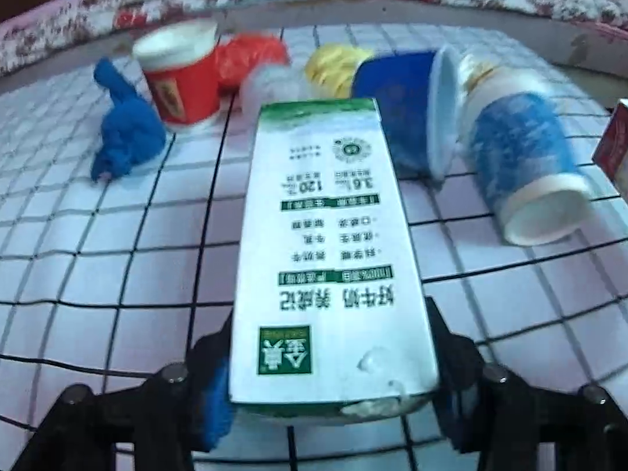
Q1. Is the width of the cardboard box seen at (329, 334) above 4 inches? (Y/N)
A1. N

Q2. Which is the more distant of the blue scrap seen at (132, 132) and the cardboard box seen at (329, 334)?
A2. blue scrap

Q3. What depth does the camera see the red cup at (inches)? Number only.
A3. 8.6

